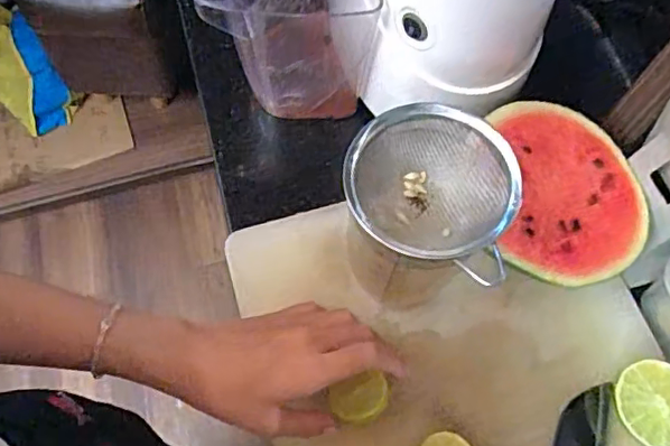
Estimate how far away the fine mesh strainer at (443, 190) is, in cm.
37.8
